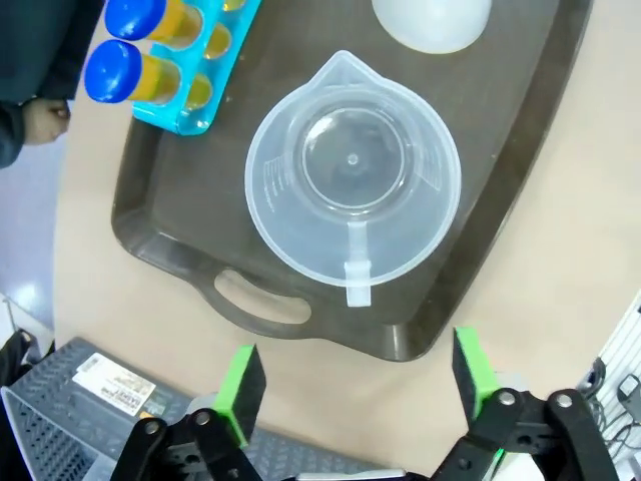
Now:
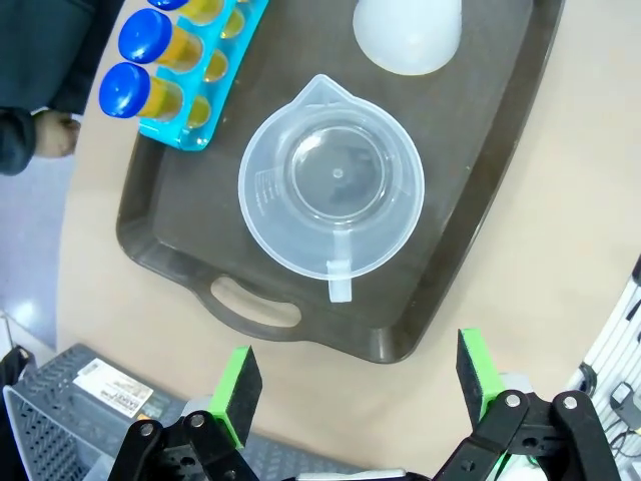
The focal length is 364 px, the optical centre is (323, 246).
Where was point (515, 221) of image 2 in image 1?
[539, 214]
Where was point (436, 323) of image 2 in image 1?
[452, 319]
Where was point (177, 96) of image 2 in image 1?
[174, 76]
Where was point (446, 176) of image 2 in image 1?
[469, 165]
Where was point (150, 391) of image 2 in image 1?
[152, 386]
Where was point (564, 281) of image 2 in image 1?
[584, 277]
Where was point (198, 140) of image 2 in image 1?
[199, 123]
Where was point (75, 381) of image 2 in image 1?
[74, 378]
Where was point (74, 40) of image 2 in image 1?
[65, 18]
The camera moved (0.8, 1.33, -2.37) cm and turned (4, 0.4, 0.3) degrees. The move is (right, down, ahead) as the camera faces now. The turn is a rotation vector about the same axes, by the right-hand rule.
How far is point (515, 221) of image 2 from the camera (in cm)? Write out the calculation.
Match in image 1: (539, 214)
Lens distortion: too large to triangulate
Depth by eye ≈ 29.3 cm
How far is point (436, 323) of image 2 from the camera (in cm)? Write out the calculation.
Match in image 1: (452, 319)
Lens distortion: too large to triangulate
Depth by eye ≈ 32.5 cm
